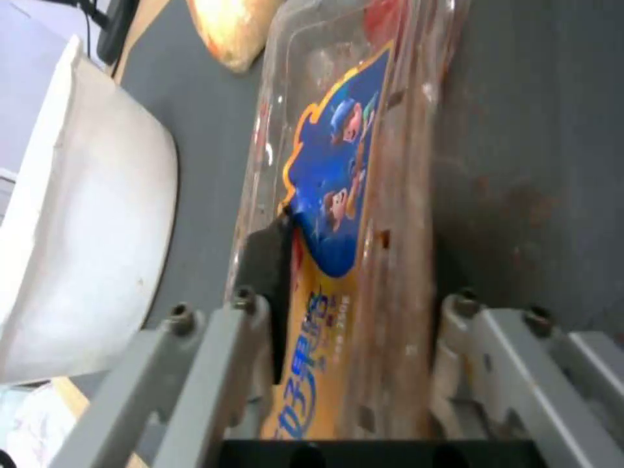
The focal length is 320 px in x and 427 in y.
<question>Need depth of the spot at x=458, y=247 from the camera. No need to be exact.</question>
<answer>About 118 millimetres.</answer>
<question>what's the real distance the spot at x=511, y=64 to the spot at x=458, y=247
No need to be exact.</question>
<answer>About 57 millimetres.</answer>
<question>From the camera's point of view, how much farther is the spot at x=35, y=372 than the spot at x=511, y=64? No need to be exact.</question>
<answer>About 96 millimetres.</answer>
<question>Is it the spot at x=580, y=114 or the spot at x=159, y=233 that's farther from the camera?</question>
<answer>The spot at x=159, y=233.</answer>
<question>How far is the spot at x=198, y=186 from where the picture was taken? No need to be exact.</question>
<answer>About 262 millimetres.</answer>
